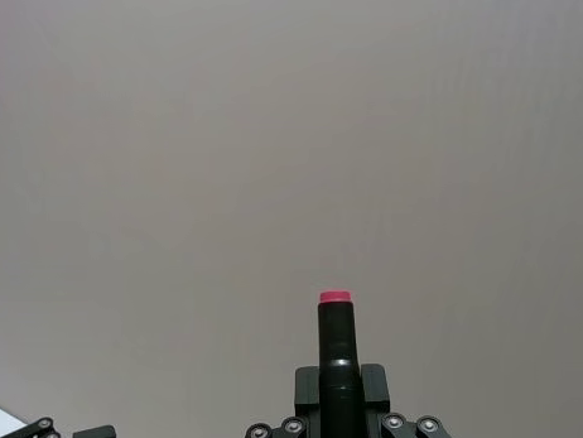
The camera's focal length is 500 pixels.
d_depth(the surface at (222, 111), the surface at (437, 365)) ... 0.066 metres
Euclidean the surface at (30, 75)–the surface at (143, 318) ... 0.252 metres
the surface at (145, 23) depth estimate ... 0.410 metres
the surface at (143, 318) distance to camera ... 0.438 metres
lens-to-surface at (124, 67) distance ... 0.426 metres
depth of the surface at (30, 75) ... 0.483 metres
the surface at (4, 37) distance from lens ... 0.496 metres
